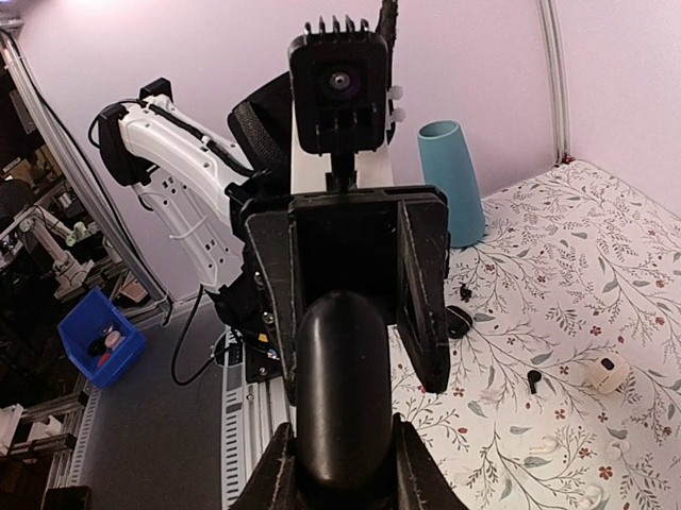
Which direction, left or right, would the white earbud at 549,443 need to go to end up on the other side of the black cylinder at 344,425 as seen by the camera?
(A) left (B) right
A

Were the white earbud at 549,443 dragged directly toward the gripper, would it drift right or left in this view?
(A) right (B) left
B

